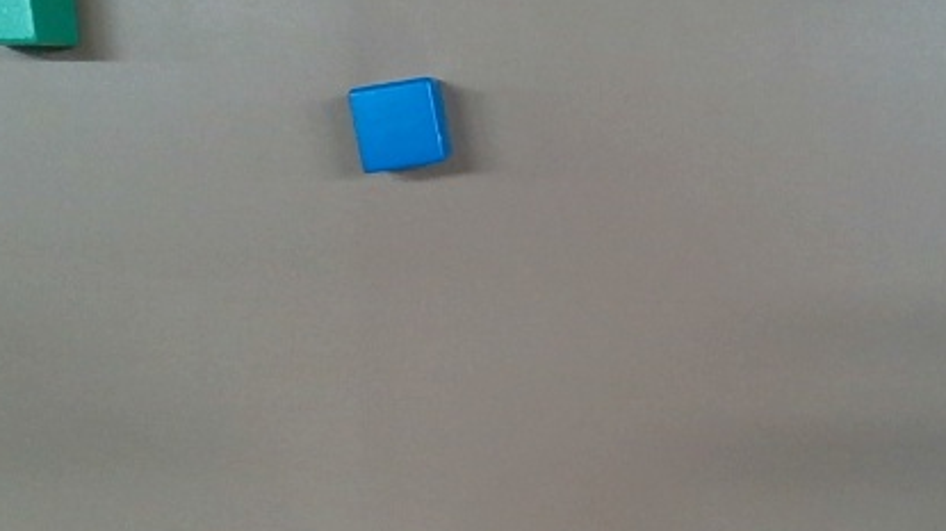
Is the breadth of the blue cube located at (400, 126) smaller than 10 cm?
Yes.
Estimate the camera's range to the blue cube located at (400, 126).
~52.1 cm.
